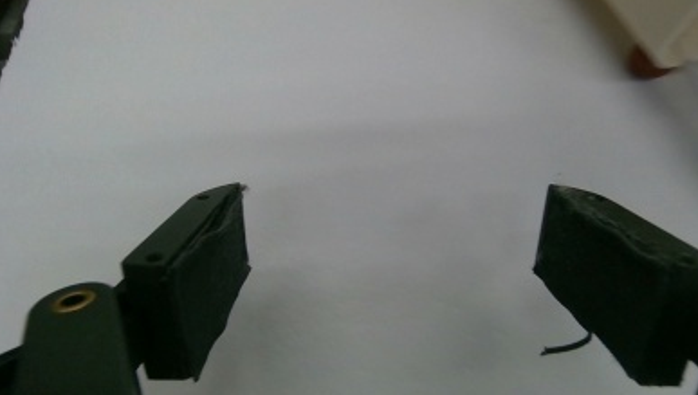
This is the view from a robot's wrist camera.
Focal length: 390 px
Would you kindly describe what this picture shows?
Two dark gripper fingers are held open over a mostly bare white surface, with part of a pale object with a reddish-brown piece beneath it at the top right.
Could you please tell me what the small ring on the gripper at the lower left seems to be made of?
Brass-coloured metal
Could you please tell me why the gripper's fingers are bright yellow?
They're actually dark, nearly black.
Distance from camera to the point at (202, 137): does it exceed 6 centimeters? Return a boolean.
true
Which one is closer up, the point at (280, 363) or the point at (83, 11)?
the point at (280, 363)
